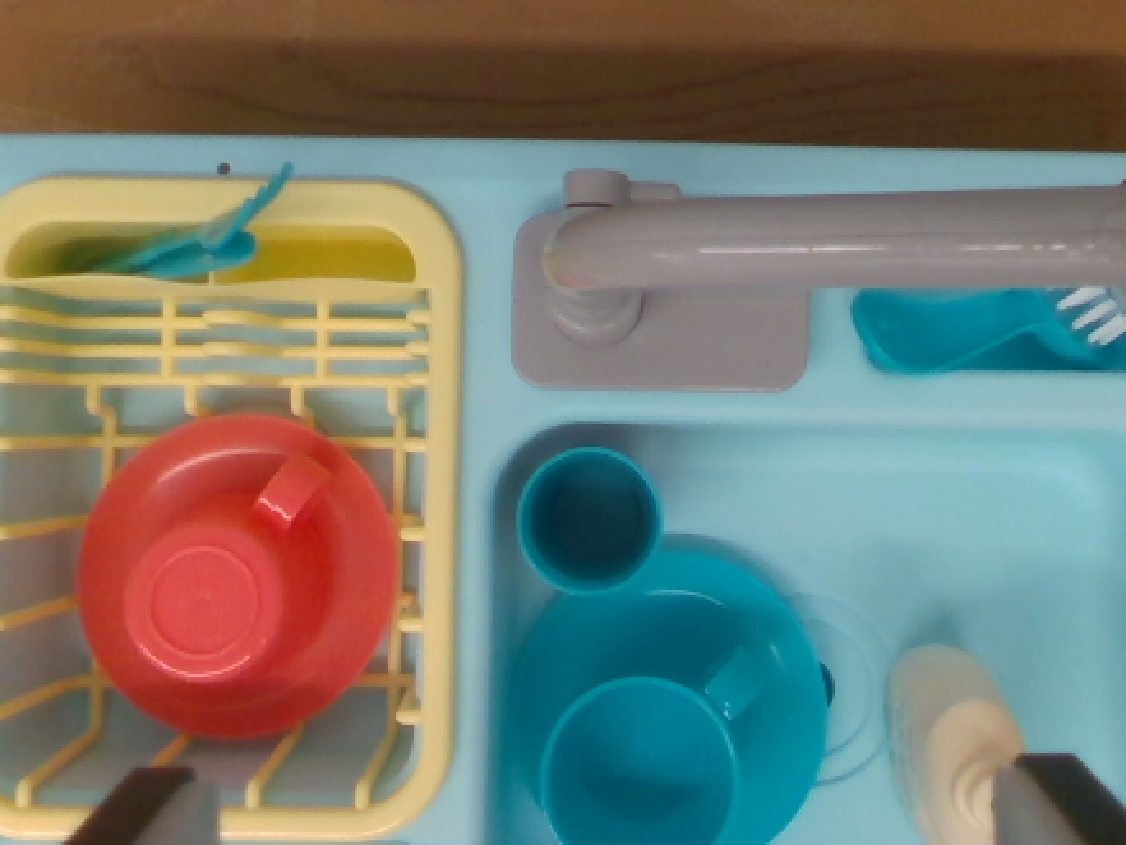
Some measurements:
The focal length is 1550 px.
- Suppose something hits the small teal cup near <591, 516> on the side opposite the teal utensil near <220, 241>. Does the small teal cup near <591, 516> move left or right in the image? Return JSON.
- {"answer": "left"}
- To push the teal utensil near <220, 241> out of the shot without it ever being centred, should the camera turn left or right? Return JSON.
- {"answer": "right"}
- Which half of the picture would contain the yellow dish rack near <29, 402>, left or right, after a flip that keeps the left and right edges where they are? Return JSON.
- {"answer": "left"}
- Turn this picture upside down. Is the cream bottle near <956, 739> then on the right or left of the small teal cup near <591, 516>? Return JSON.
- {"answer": "left"}
